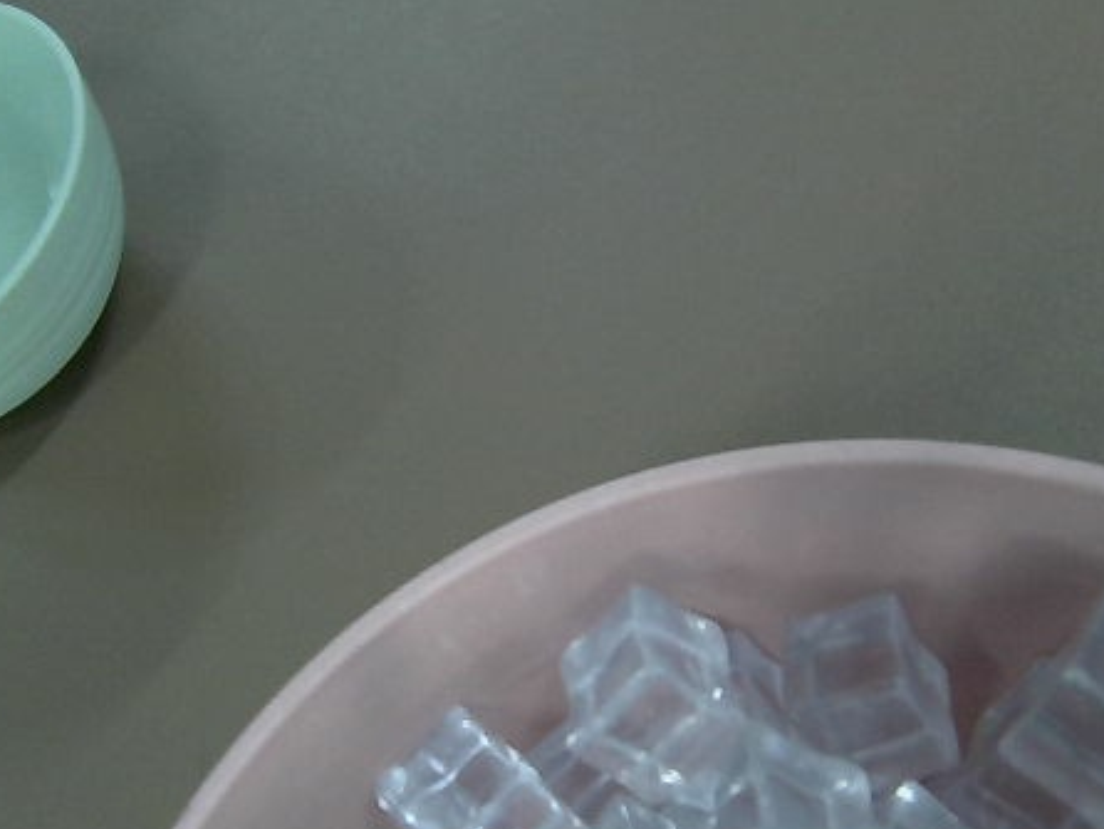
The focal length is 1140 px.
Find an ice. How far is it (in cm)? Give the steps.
Location: (865, 686)
Edge pixels: (839, 609), (897, 783)
Size in pixels = sqrt((897 - 839)^2 + (783 - 609)^2) = 183 px
Physical size ≈ 2.7 cm
Depth = focal length * physical size / size in pixels = 1140 * 2.7 / 183 = 16.8 cm
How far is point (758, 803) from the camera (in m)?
0.17
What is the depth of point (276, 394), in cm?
31.0
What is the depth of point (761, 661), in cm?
18.2
